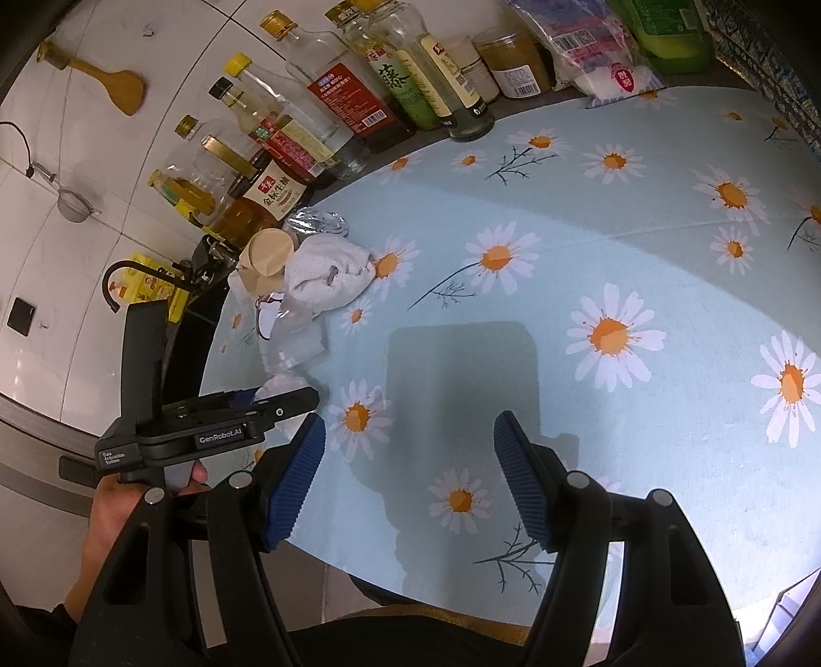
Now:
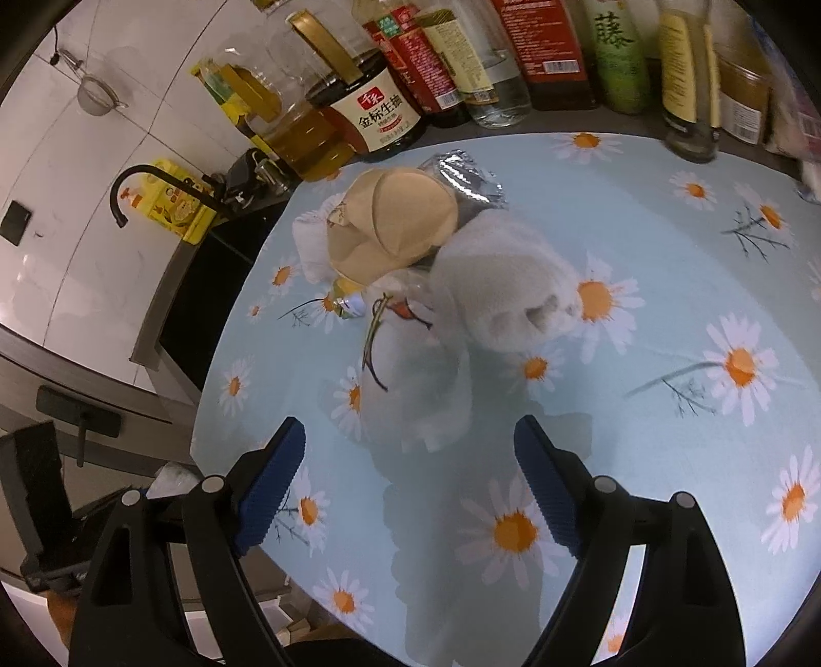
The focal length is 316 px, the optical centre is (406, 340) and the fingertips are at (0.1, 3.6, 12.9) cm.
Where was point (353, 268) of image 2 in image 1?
[260, 293]
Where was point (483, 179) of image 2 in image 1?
[322, 220]
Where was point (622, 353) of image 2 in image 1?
[403, 286]
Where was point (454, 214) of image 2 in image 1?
[293, 245]
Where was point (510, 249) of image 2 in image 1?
[306, 251]
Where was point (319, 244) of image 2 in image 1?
[242, 286]
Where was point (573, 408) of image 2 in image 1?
[376, 329]
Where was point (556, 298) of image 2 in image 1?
[336, 267]
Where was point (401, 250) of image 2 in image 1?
[268, 272]
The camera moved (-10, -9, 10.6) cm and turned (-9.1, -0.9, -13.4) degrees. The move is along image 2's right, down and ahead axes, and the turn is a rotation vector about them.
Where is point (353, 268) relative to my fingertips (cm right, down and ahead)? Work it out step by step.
In image 1: (260, 293)
Lens distortion: too large to triangulate
Depth ≈ 20.3 cm
Right of the camera = (x − centre x) × depth / focal length = (353 − 406) × 20.3 / 316 = -3.4 cm
Down from the camera = (y − centre y) × depth / focal length = (268 − 340) × 20.3 / 316 = -4.6 cm
From the fingertips = (right, down, depth) − fingertips = (-3.4, -4.6, 20.3) − (0.1, 3.6, 12.9) = (-3.5, -8.2, 7.4) cm
Would closing now pinch that exact spot? no
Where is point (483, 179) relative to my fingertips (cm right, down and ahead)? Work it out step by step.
In image 1: (322, 220)
Lens distortion: too large to triangulate
Depth ≈ 17.7 cm
Right of the camera ≈ 4.8 cm
Down from the camera ≈ -10.1 cm
From the fingertips = (right, down, depth) − fingertips = (4.8, -10.1, 17.7) − (0.1, 3.6, 12.9) = (4.7, -13.7, 4.8) cm
Would closing now pinch that exact spot? no
